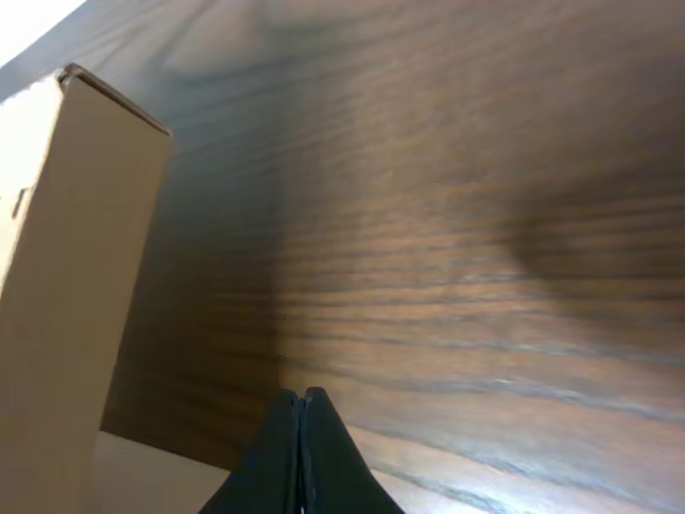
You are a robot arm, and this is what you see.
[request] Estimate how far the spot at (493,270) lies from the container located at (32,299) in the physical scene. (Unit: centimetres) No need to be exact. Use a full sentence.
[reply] A straight line from the container located at (32,299) to the spot at (493,270) would be 14cm long.
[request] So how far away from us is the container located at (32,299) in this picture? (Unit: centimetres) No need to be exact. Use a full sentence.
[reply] Looking through the camera, the container located at (32,299) is about 12cm away.
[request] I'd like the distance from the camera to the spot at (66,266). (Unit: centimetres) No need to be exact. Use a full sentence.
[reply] The spot at (66,266) is at a depth of 13cm.
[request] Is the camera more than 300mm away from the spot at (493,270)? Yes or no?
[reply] No.
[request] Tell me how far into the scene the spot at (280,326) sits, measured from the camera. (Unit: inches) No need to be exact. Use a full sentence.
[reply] The distance from the camera to the spot at (280,326) is 8in.
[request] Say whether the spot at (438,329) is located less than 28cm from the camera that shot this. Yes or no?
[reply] Yes.
